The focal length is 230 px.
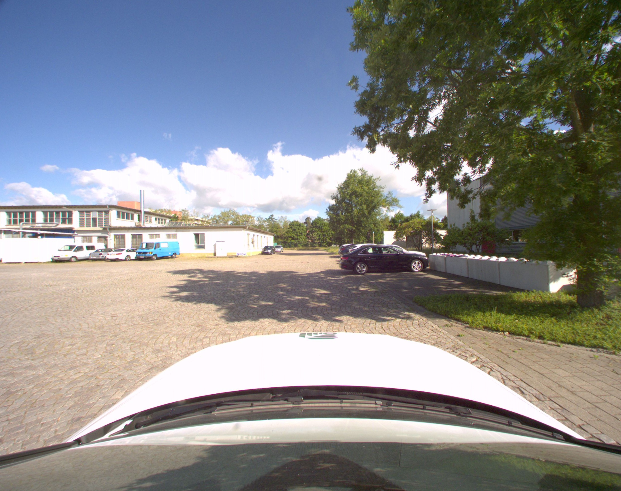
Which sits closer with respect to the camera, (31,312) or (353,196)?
(31,312)

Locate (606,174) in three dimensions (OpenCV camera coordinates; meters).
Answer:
(5.22, -1.23, 4.16)

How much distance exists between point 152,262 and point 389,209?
1682 inches

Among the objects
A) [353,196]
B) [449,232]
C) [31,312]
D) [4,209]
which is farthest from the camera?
[4,209]

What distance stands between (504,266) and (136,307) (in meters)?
11.3

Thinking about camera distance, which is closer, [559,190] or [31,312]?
[559,190]

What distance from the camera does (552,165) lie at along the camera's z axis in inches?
144

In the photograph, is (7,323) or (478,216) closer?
(7,323)

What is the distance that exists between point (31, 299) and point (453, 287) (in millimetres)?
13928

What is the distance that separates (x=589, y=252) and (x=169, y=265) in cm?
2543

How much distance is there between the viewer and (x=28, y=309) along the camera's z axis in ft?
20.6

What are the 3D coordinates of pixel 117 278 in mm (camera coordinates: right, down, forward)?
(-10809, 1880, 12688)

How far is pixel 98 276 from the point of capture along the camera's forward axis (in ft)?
44.3

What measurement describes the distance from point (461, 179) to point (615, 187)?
10.1ft

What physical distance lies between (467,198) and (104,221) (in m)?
42.8

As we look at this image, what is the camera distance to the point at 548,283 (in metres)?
6.28

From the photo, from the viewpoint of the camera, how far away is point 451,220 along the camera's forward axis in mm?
29496

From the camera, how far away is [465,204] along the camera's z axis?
7.03 meters

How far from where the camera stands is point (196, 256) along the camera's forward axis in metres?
32.1

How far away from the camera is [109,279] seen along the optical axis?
40.8 ft

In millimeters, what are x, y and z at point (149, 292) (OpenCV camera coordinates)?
(-6386, 1828, 8982)

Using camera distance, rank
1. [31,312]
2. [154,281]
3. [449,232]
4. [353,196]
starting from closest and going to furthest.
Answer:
1. [31,312]
2. [154,281]
3. [449,232]
4. [353,196]

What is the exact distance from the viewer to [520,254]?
16.0 ft
